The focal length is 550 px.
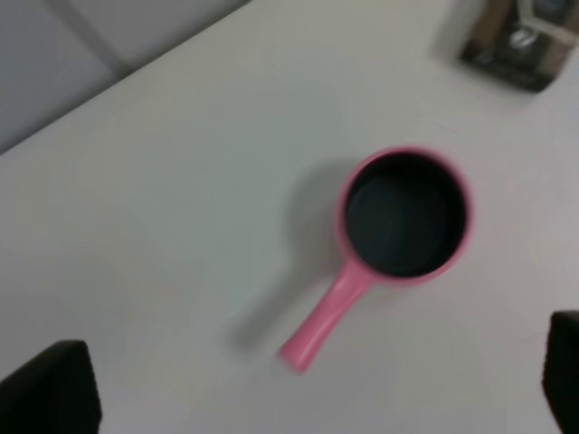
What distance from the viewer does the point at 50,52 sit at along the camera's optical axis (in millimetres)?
399

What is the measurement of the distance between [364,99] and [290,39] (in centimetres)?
7.9

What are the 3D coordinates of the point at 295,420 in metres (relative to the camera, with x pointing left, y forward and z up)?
(-0.005, 0.398, -0.149)

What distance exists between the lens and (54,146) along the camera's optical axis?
1.495 feet

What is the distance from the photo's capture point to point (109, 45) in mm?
428

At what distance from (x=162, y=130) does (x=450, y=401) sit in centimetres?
29.9

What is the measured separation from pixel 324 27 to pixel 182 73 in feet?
0.40

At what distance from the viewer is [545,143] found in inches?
16.07

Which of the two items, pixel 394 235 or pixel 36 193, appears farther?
pixel 36 193

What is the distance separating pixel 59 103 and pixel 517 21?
1.172 feet

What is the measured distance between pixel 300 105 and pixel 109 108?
0.16 meters

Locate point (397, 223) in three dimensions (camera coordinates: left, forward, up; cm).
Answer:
(-7.5, 38.0, -0.7)

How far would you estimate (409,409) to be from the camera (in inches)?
15.37

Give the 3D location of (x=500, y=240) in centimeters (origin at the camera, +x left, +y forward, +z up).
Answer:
(-15.4, 40.2, -2.0)

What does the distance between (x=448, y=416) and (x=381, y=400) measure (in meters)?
0.05

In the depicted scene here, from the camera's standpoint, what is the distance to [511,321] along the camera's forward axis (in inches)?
15.41

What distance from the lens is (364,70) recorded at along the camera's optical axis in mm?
433

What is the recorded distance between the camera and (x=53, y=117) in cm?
46.7

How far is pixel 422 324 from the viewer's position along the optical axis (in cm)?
39.9
